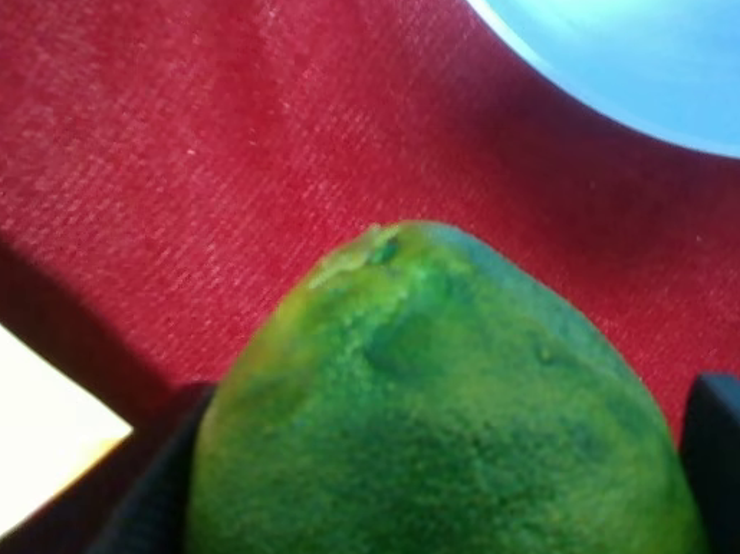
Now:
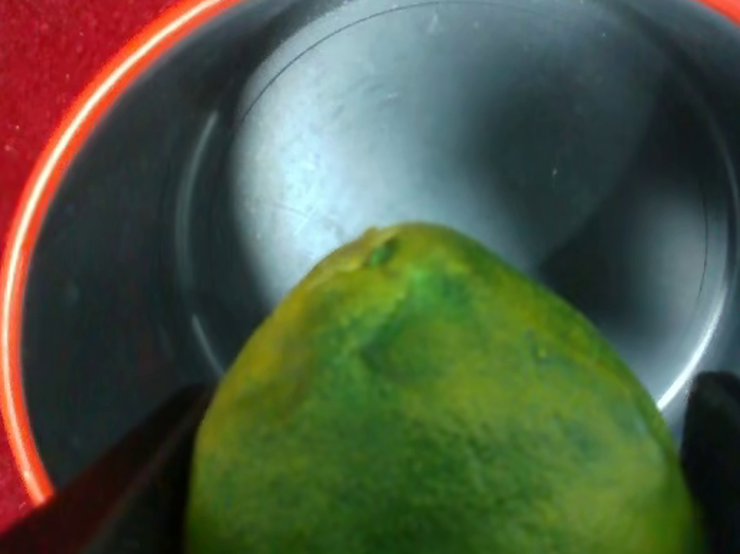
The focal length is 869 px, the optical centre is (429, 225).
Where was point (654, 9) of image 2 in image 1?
out of view
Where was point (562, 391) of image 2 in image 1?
moved
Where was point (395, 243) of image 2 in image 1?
moved
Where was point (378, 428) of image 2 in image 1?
moved
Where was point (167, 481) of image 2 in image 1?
on the gripper
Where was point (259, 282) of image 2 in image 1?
out of view
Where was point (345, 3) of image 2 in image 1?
out of view
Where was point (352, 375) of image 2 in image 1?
moved
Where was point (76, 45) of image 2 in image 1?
out of view
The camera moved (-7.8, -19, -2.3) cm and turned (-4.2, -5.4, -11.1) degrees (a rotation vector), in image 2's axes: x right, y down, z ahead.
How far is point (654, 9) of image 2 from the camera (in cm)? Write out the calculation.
Same point in image 1: out of view, so can't triangulate
Depth ≈ 15.0 cm
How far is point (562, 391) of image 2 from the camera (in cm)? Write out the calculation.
Same point in image 1: it moved, so can't triangulate
Depth ≈ 8.8 cm
